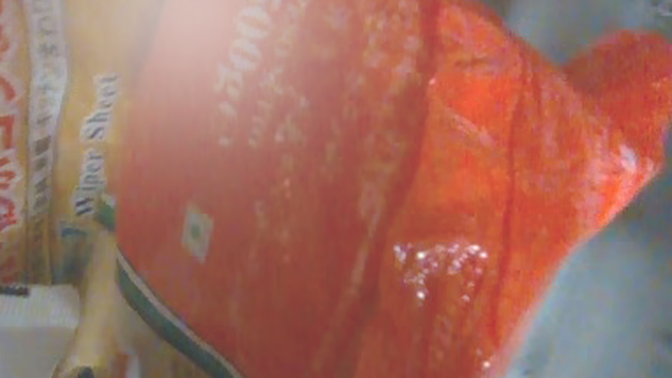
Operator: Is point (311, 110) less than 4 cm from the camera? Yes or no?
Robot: no
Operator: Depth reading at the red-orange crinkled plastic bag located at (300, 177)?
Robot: approx. 6.9 cm
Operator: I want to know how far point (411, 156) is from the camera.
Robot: approx. 6.4 cm
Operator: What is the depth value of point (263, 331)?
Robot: approx. 6.9 cm
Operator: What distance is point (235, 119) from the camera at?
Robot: approx. 7.3 cm
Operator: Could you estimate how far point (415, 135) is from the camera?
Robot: approx. 6.5 cm
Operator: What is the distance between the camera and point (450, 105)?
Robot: approx. 6.7 cm
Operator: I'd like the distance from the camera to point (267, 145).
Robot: approx. 7.1 cm
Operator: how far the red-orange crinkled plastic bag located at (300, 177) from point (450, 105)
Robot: approx. 1.9 cm
